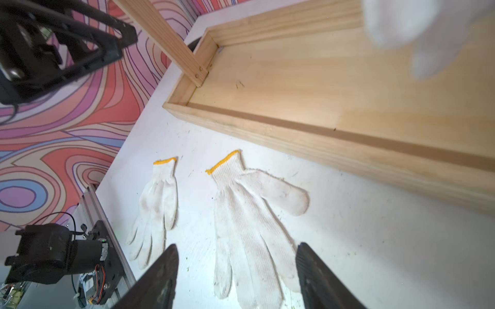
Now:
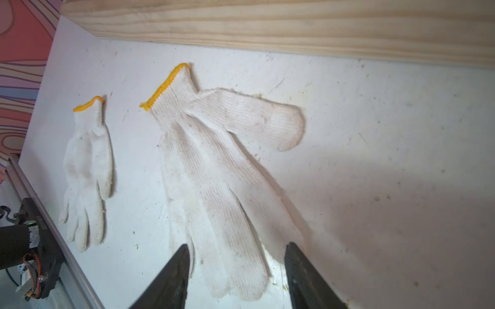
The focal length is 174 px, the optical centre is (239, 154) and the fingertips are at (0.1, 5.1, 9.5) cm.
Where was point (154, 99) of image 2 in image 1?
[214, 168]
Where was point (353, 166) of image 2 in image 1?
[335, 231]
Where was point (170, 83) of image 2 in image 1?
[227, 160]
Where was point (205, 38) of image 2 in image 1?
[252, 140]
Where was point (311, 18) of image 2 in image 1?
[312, 150]
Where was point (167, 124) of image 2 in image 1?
[222, 186]
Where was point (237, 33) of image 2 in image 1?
[272, 144]
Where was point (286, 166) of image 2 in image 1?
[296, 225]
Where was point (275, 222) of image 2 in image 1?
[288, 261]
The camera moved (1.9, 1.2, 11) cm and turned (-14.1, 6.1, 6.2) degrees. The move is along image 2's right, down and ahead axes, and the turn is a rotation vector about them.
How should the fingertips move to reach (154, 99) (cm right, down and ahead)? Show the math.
In image 1: (214, 168)
Lens distortion: small
Without the rotation = (214, 168) rotated by (14.1, -6.1, -6.2) degrees = (194, 129)
Shift in x = 194 − 154 = 40 px
Pixels from centre = 194 − 239 = -45 px
Depth = (focal length × move right − pixels from centre × move ahead) / shift = (174 × 1.9 − (-45) × 11) / 40 = (330.6 − (-495)) / 40 = 825.6 / 40 = 20.6 cm
Right of the camera ≈ -10.1 cm
Down from the camera ≈ -6.1 cm
From the fingertips = (right, down, depth) − fingertips = (-10.1, -6.1, 20.6) − (0.1, 5.1, 9.5) = (-10.2, -11.2, 11.1) cm
Between the fingers? no
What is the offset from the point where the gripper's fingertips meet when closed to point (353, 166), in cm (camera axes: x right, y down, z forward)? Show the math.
In image 1: (335, 231)
Lens distortion: small
Without the rotation = (335, 231) rotated by (14.1, -6.1, -6.2) degrees = (311, 173)
Shift in x = 311 − 353 = -42 px
Pixels from centre = 311 − 239 = 72 px
Depth = (focal length × move right − pixels from centre × move ahead) / shift = (174 × 1.9 − 72 × 11) / (-42) = (330.6 − 792) / (-42) = -461.4 / (-42) = 11.0 cm
Right of the camera = (x − centre x) × depth / focal length = (353 − 239) × 11.0 / 174 = 7.2 cm
Down from the camera = (y − centre y) × depth / focal length = (166 − 154) × 11.0 / 174 = 0.8 cm
From the fingertips = (right, down, depth) − fingertips = (7.2, 0.8, 11.0) − (0.1, 5.1, 9.5) = (7.1, -4.3, 1.5) cm
Between the fingers? no
